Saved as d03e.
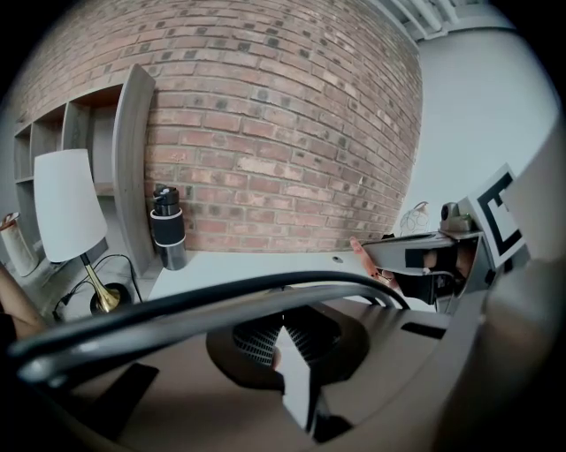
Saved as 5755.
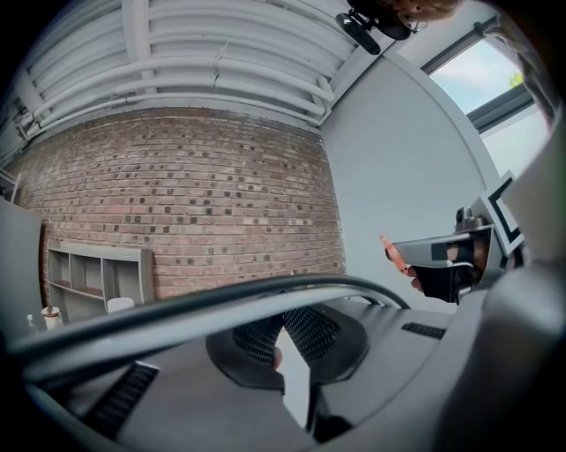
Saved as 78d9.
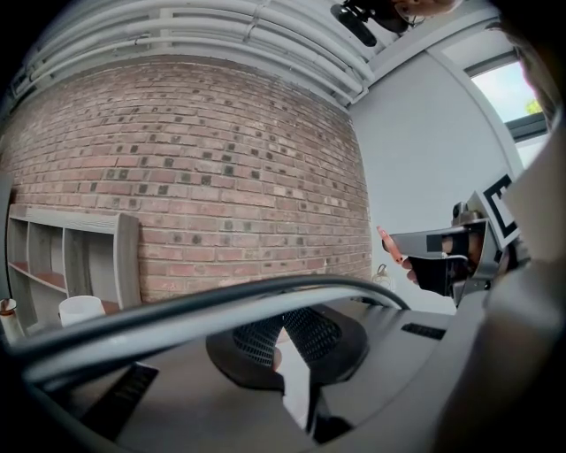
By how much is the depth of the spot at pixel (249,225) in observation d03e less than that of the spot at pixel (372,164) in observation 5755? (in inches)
16.3 inches
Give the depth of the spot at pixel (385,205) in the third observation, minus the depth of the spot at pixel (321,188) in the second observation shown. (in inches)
-10.3 inches
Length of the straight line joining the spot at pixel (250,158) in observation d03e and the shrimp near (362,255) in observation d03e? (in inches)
About 16.0 inches
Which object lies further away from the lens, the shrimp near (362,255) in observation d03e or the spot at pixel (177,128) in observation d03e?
The spot at pixel (177,128) in observation d03e
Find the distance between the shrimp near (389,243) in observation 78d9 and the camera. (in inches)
About 5.2 inches
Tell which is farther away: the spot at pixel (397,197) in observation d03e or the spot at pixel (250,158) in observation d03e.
The spot at pixel (397,197) in observation d03e
